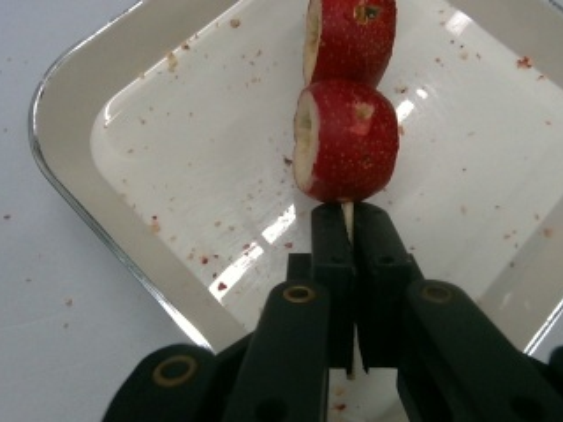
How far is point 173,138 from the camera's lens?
0.126 meters

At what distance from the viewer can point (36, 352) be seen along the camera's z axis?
112mm

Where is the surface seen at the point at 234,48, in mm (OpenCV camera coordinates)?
(-16, -57, 135)

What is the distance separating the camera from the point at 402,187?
0.120m

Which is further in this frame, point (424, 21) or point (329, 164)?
point (424, 21)

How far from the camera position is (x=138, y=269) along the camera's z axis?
0.099 meters

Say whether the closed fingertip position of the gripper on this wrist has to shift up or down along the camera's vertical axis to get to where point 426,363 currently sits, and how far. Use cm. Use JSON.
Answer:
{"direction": "down", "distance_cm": 1.7}

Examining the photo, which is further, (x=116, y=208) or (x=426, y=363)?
(x=116, y=208)

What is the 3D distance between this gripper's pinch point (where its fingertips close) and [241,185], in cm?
3.4

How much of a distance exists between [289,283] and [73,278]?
0.078m

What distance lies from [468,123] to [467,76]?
0.019 meters

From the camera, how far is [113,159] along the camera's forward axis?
0.125 meters

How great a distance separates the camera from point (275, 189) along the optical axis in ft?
0.394

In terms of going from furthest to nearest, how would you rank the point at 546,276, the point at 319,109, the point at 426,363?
1. the point at 546,276
2. the point at 319,109
3. the point at 426,363

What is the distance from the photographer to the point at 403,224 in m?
0.116

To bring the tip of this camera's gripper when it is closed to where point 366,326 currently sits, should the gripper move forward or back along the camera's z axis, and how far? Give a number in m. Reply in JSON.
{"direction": "back", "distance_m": 0.037}

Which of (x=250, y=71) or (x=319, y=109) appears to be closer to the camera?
(x=319, y=109)

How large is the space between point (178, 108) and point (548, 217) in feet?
0.411

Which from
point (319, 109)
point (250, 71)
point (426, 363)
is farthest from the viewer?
point (250, 71)

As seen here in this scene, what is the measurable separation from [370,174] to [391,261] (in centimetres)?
2.0

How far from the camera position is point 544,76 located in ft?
0.424

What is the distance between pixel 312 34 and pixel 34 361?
117 millimetres

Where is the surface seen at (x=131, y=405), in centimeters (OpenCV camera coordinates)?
(-2.0, 2.6, 5.2)

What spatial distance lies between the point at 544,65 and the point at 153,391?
0.503 ft

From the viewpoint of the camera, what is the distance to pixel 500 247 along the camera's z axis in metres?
0.114

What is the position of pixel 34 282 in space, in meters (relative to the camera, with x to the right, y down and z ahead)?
(-0.073, 0.021, 0.118)

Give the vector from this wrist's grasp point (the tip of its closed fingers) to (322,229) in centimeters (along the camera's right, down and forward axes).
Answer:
(-0.8, -0.3, -2.5)
